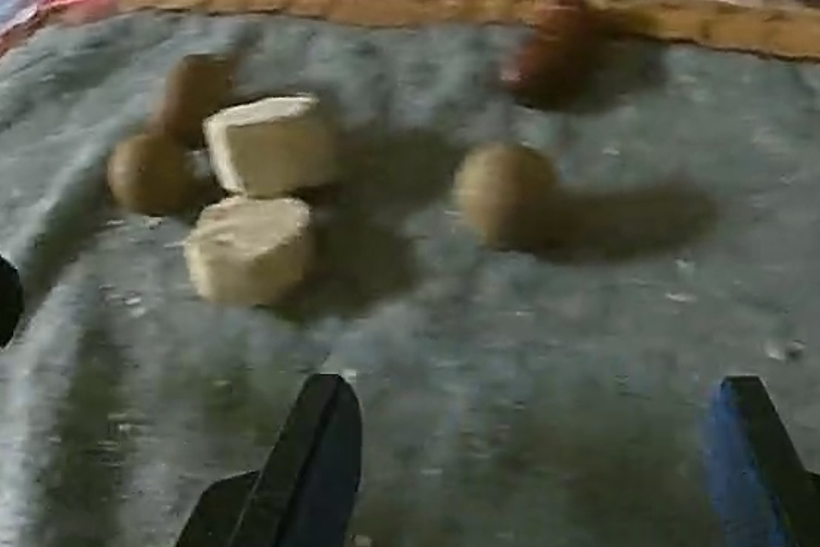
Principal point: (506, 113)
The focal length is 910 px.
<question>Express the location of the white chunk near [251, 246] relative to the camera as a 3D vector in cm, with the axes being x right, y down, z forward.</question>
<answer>(-5.8, 1.6, 19.1)</answer>
